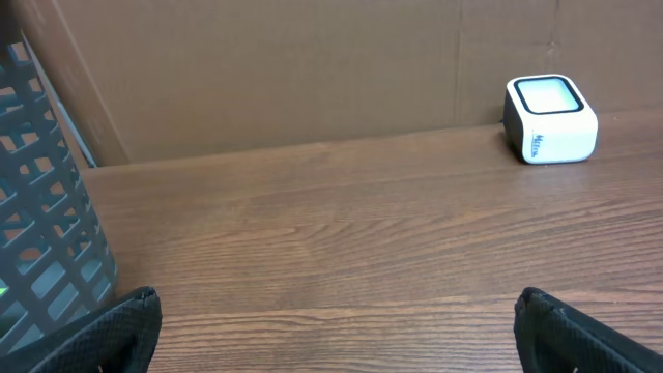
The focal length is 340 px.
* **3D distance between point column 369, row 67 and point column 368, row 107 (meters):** 0.069
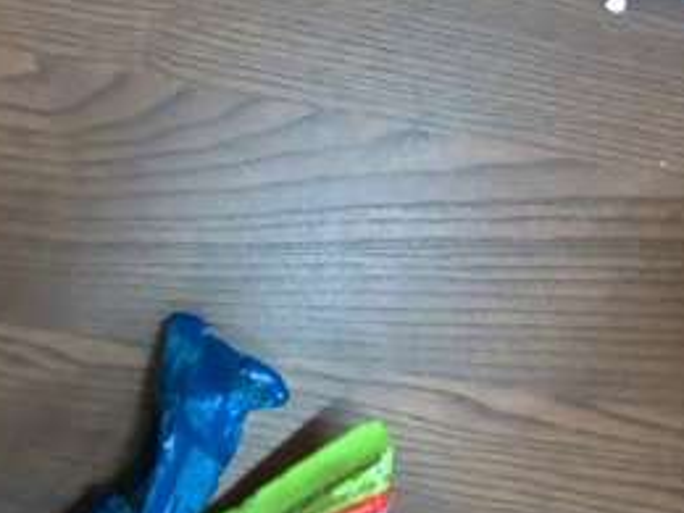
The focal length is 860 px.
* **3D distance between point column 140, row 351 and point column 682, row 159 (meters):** 0.290
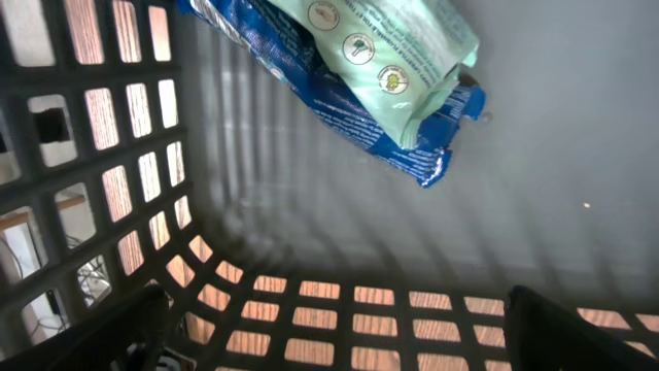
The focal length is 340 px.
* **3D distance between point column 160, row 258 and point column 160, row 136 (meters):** 0.070
